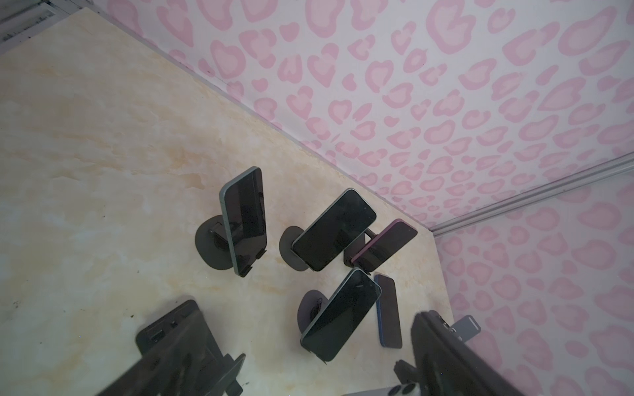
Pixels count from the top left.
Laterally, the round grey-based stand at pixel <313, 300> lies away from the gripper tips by 1.4 centimetres right.
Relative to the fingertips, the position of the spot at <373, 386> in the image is lower.
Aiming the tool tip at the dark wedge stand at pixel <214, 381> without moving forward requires 8.9 centimetres left and 15.6 centimetres down.
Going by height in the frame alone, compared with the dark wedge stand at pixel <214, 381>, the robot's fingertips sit higher.
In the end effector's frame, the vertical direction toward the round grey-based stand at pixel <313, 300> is down.
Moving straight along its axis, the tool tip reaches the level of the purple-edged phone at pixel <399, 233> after 31.6 centimetres.
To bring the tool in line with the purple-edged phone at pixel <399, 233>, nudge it right.
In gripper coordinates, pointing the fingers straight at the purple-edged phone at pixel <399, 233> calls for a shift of 19.4 centimetres right and 17.9 centimetres down.
